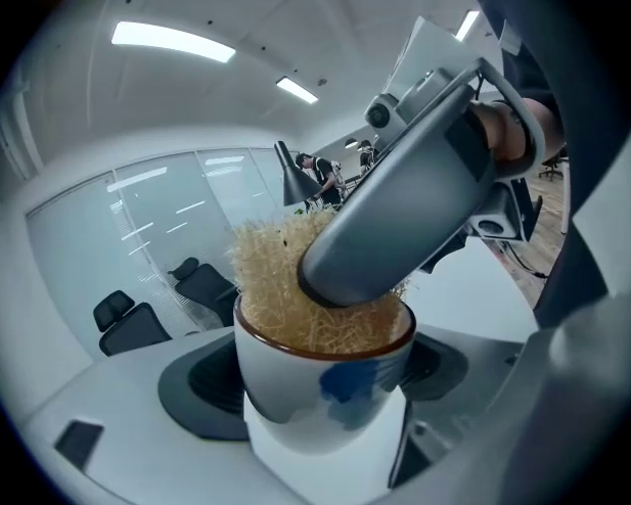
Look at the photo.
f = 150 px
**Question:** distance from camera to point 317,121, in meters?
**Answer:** Point 317,121 sits about 3.468 m away.

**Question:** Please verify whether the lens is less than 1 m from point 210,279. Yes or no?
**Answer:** no

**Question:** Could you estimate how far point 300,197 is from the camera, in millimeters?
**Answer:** I'd say 451 mm.

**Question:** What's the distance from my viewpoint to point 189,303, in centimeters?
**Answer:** Estimated at 138.0 cm.

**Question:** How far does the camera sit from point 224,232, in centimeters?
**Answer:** Looks like 188.3 cm.

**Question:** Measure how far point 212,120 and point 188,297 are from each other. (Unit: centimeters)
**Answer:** Looks like 281.2 cm.

